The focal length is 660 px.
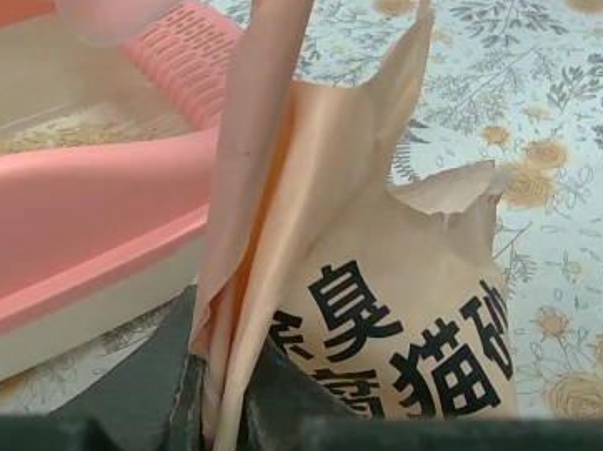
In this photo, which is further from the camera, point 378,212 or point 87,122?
point 87,122

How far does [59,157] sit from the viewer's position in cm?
28.9

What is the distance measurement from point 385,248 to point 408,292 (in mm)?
13

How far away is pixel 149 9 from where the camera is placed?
32.9 centimetres

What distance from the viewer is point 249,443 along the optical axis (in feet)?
0.272

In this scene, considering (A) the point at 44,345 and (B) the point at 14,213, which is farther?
(A) the point at 44,345

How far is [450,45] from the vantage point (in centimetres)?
60.6

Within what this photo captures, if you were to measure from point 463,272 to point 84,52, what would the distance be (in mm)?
406

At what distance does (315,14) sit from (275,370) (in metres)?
0.597

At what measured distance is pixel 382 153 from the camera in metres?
0.137

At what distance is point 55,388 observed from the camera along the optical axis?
0.360 meters

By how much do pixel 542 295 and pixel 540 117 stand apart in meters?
0.180

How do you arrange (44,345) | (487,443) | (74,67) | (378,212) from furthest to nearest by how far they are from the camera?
(74,67) > (44,345) > (378,212) > (487,443)

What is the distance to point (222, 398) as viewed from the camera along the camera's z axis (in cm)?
9.1

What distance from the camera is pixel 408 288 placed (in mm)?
177

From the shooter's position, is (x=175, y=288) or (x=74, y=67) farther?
(x=74, y=67)

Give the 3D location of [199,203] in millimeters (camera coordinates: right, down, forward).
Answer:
(-54, -11, 341)

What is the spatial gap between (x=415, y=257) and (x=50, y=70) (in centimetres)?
42.0

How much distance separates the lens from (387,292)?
0.566 ft

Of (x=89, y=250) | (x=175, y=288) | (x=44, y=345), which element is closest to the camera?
(x=89, y=250)

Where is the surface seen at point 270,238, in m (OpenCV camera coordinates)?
(-0.005, 0.002, 0.094)

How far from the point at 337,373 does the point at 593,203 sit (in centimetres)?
36.2

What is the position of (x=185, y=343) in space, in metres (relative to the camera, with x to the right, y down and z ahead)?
(-0.019, 0.020, 0.107)
